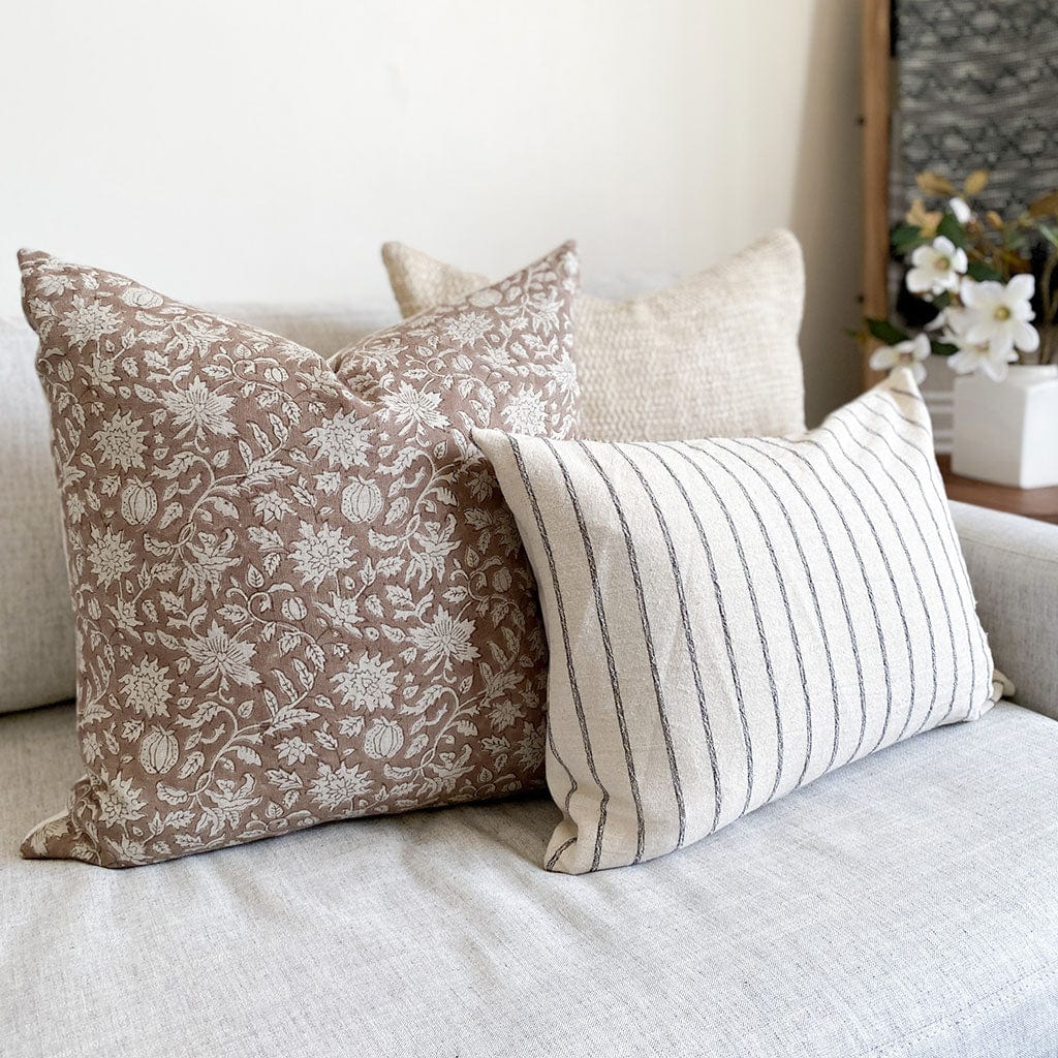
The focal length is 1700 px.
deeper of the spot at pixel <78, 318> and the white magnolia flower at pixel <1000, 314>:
the white magnolia flower at pixel <1000, 314>
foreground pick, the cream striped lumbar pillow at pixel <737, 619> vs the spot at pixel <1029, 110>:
the cream striped lumbar pillow at pixel <737, 619>
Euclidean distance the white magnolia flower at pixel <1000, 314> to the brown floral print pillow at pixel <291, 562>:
109 cm
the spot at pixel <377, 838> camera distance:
155 cm
